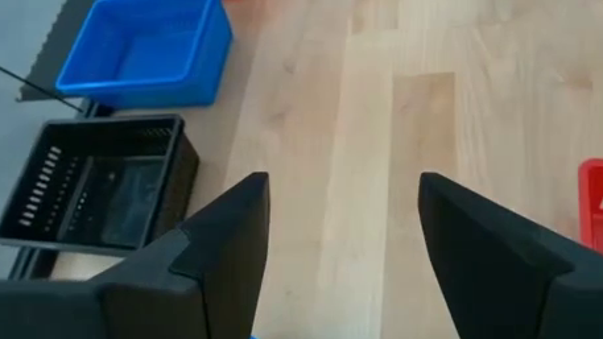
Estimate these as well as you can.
- Suppose the blue basket at (x=147, y=58) moved straight down the image without any sideways drift. Would it end up in the left half of the frame?
- Yes
- Suppose the black basket at (x=102, y=191) gets bumped leftward in the photo. Does that move it toward the centre?
- No
